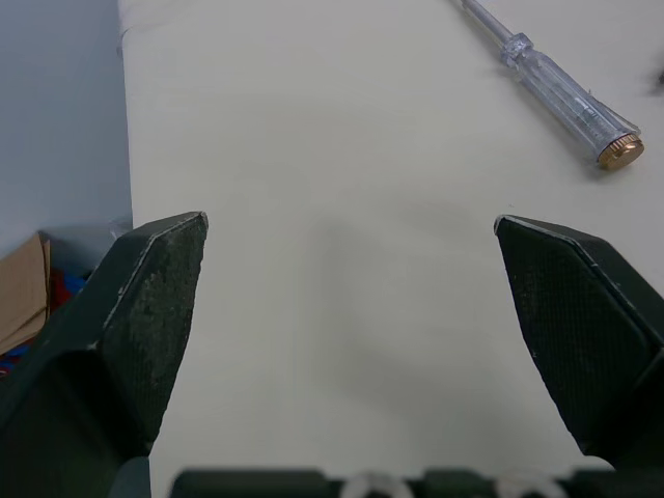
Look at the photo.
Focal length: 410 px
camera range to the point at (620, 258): 0.067 meters
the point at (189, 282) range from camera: 0.086 meters
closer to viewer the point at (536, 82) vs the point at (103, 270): the point at (103, 270)
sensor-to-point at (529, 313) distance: 0.084 meters
